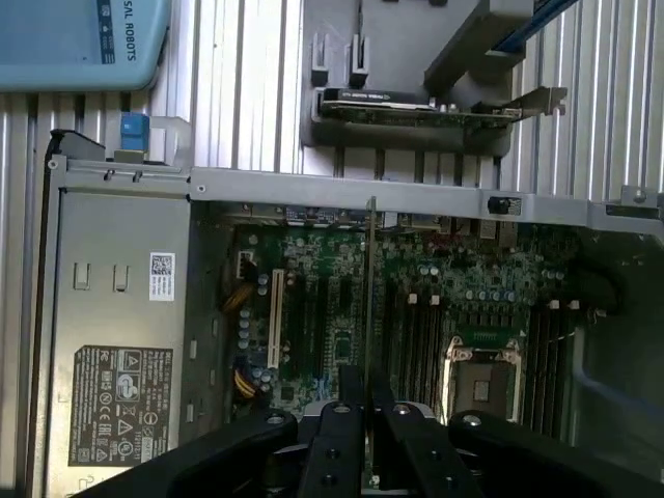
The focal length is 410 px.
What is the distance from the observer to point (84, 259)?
212mm

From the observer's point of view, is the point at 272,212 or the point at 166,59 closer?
the point at 272,212

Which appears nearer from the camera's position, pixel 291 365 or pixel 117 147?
pixel 117 147

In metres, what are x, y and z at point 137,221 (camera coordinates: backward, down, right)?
(-0.214, -0.017, -0.102)

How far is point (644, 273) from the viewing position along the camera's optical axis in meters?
0.32

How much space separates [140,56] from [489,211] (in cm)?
30.8

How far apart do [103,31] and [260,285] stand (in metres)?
0.25

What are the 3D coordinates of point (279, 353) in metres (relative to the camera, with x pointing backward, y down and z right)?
(-0.358, 0.087, -0.045)

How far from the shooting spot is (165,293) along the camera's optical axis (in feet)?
0.71

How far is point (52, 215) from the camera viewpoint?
0.21 m

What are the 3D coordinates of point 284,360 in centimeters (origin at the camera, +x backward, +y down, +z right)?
(-37.0, 9.7, -4.2)

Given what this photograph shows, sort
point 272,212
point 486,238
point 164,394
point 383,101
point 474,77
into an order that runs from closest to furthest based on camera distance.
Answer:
point 164,394, point 272,212, point 383,101, point 486,238, point 474,77

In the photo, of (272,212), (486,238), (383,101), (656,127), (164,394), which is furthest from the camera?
(656,127)

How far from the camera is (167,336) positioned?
218 millimetres

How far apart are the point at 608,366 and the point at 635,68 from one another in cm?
31.1

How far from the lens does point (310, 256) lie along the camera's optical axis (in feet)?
1.22

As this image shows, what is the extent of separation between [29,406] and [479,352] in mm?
414

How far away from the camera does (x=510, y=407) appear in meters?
0.39

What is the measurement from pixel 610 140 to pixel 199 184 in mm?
423

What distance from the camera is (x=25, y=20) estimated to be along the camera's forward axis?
1.099 feet

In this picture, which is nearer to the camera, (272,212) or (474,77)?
(272,212)

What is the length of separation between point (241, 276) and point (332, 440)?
0.27 meters

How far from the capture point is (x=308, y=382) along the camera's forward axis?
373 mm
